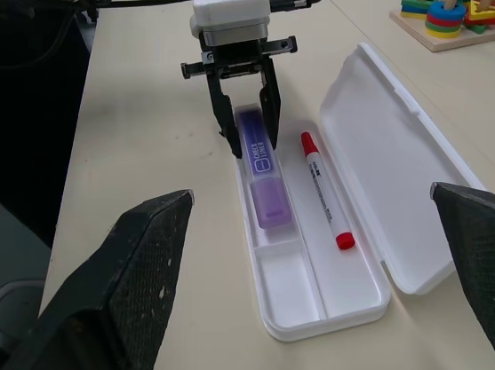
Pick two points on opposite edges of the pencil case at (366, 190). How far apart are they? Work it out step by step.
Real size ≈ 16.2 cm
Endpoints: (254, 283), (439, 131)
Size in the image = √((439 - 254)² + (283 - 131)²) = 239 px
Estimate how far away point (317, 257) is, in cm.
26.6
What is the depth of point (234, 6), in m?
0.232
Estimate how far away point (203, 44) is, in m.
0.269
